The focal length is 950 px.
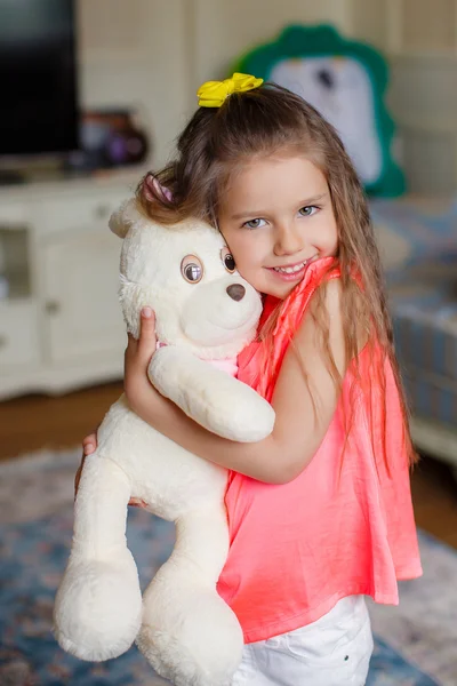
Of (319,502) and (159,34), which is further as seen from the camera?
(159,34)

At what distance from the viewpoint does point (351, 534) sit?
1.06m

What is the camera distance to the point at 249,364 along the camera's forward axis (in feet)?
3.38

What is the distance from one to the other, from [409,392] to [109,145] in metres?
1.65

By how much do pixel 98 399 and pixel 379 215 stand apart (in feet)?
3.77

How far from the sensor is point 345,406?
40.9 inches

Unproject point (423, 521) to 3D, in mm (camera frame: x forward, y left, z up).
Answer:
(2383, -488, -448)

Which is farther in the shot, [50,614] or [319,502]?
[50,614]

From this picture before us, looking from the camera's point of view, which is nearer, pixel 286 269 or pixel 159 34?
pixel 286 269

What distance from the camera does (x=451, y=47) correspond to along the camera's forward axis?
3.56 m

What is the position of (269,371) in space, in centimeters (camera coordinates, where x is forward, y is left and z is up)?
(102, -4, -3)

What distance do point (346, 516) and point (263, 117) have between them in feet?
1.44

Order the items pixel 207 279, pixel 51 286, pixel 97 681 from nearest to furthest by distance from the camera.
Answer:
pixel 207 279, pixel 97 681, pixel 51 286

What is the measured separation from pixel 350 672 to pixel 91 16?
3.09 meters

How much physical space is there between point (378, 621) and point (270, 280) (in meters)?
1.19

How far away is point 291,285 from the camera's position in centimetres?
101

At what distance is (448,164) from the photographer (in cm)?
370

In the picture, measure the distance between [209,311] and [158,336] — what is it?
2.7 inches

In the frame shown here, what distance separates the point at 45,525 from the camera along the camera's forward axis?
2443mm

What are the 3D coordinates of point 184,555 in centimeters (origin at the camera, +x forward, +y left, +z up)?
(99, 5, -22)

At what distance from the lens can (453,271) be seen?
2.96m

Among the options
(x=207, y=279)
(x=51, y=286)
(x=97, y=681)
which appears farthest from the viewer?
(x=51, y=286)

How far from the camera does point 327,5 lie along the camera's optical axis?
3992 millimetres
